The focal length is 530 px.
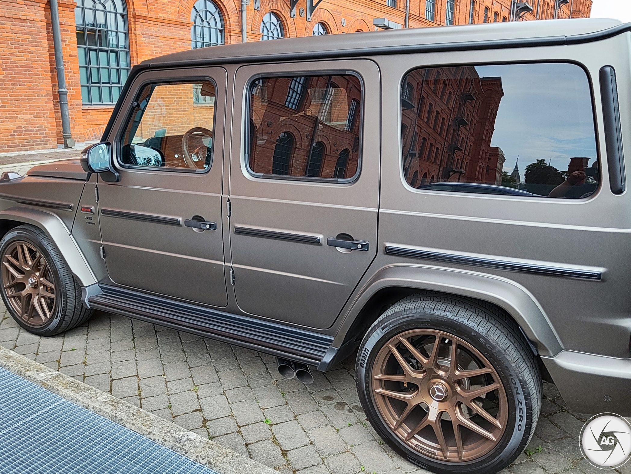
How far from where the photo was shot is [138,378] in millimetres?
3572

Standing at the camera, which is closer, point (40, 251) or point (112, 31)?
point (40, 251)

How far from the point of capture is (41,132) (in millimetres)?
13316

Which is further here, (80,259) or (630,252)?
(80,259)

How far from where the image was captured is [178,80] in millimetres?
3355

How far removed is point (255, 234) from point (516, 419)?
1654 mm

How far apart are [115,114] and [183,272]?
1.19 m

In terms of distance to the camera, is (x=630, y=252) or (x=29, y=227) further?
(x=29, y=227)

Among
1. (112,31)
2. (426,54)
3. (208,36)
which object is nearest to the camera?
(426,54)

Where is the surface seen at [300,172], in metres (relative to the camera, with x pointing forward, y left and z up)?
(2.92, 0.08, 0.35)

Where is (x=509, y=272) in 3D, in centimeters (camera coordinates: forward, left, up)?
(235, -87, -16)

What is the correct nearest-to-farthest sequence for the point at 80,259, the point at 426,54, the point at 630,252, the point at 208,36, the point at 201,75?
the point at 630,252 → the point at 426,54 → the point at 201,75 → the point at 80,259 → the point at 208,36

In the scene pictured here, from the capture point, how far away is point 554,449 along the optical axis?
111 inches

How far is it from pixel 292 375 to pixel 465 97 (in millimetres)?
1782

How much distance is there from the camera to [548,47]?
2207mm

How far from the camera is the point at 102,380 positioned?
11.6 feet

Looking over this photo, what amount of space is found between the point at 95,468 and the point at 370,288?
154cm

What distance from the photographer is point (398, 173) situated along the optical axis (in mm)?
2611

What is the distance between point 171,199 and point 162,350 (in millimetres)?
1256

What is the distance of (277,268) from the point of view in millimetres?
3028

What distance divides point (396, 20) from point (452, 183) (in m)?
28.0

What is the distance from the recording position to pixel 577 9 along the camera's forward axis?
65.6 metres

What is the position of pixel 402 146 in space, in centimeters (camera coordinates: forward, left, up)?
(261, -43, 45)
